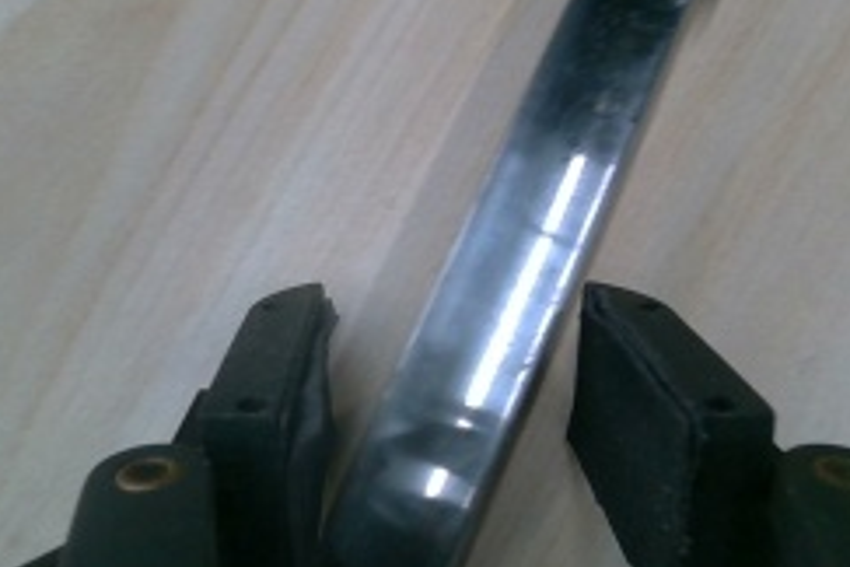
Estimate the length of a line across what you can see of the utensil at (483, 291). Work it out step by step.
Physical size ≈ 1.6 cm
Endpoints: (441, 273), (556, 324)
Size in pixels = √((556 - 441)² + (324 - 273)²) = 126 px
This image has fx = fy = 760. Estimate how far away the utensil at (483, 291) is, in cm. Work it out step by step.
Depth = focal length · physical size / size in pixels = 760 · 1.6 / 126 = 9.7 cm
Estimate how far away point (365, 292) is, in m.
0.119
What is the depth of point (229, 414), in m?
0.072
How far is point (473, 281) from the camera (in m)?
0.097
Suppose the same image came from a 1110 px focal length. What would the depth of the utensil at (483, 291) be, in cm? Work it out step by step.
Depth = focal length · physical size / size in pixels = 1110 · 1.6 / 126 = 14.1 cm
